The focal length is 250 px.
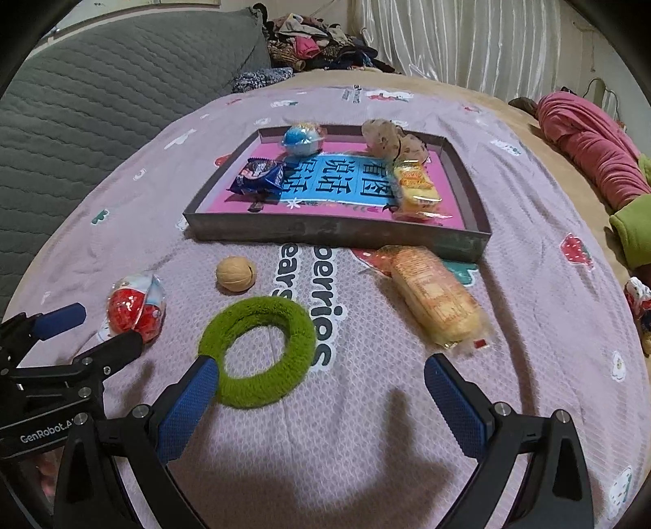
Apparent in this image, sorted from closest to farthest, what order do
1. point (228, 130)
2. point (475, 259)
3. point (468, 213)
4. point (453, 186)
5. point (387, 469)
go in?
point (387, 469) → point (475, 259) → point (468, 213) → point (453, 186) → point (228, 130)

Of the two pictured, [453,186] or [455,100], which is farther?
[455,100]

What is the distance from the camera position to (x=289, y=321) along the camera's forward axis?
157mm

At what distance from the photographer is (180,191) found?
0.304 metres

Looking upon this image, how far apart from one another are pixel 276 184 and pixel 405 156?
16.0cm

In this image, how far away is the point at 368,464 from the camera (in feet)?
0.354

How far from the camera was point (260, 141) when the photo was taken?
0.361 m

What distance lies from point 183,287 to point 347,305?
0.479 feet

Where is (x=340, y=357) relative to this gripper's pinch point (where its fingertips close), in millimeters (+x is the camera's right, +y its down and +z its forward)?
(10, 10, 24)

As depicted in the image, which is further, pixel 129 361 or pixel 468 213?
pixel 468 213

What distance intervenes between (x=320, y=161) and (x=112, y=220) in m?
0.330

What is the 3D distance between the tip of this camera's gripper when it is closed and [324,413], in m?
0.037

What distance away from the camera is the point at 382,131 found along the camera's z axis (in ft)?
0.853

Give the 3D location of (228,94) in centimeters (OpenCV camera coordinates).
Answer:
(-44.1, -88.8, 85.4)

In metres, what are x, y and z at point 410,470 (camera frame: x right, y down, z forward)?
(0.048, 0.102, 0.102)

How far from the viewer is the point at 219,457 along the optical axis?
114mm

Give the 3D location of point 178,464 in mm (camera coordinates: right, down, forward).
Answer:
(-92, 114, 108)

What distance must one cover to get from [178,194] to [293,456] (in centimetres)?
35.1

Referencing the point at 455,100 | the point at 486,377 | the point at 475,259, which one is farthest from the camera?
the point at 455,100

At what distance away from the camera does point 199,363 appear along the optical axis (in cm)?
9.9

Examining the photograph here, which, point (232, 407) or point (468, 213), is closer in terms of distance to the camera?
point (232, 407)

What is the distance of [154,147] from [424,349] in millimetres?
672

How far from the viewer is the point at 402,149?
0.259 m

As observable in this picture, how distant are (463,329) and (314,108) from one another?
0.544 meters

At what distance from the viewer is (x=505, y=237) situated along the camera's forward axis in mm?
210

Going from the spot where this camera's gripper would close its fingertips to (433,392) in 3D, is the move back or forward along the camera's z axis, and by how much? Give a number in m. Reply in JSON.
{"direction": "back", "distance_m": 0.030}

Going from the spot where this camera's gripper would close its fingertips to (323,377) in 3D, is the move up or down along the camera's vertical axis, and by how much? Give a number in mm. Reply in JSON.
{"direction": "down", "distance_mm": 20}
